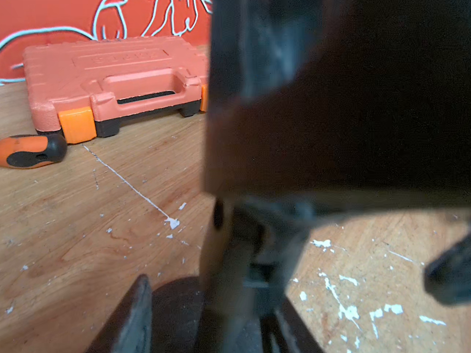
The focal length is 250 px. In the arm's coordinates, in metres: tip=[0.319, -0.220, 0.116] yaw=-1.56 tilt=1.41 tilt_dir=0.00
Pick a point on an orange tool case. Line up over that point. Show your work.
Orange tool case: pixel (93, 83)
Going straight down, the gripper lands at: (204, 285)
Offset right in the picture ≈ -0.135 m
Offset up in the picture ≈ 0.244 m
Picture right, in the arm's axes = (cos(yaw), sin(yaw)) = (cos(-1.56), sin(-1.56)) = (0.011, -1.000)
Picture up, in the arm's axes = (-sin(yaw), cos(yaw)) = (1.000, 0.011)
Move = offset right × picture right + offset up × picture up = -0.135 × (0.011, -1.000) + 0.244 × (1.000, 0.011) = (0.243, 0.138) m
Goal = tip + move = (0.319, -0.220) + (0.243, 0.138) = (0.562, -0.082) m
Distance to move = √(0.243² + 0.138²) = 0.279 m
Lined up already (within 0.02 m)? 0.279 ≥ 0.02, so no
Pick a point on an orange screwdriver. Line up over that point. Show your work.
Orange screwdriver: pixel (20, 150)
Going straight down, the gripper lands at: (204, 285)
Offset right in the picture ≈ -0.180 m
Offset up in the picture ≈ 0.152 m
Picture right, in the arm's axes = (cos(yaw), sin(yaw)) = (cos(-1.56), sin(-1.56)) = (0.011, -1.000)
Picture up, in the arm's axes = (-sin(yaw), cos(yaw)) = (1.000, 0.011)
Move = offset right × picture right + offset up × picture up = -0.180 × (0.011, -1.000) + 0.152 × (1.000, 0.011) = (0.150, 0.182) m
Goal = tip + move = (0.319, -0.220) + (0.150, 0.182) = (0.469, -0.038) m
Distance to move = √(0.150² + 0.182²) = 0.236 m
Lined up already (within 0.02 m)? 0.236 ≥ 0.02, so no
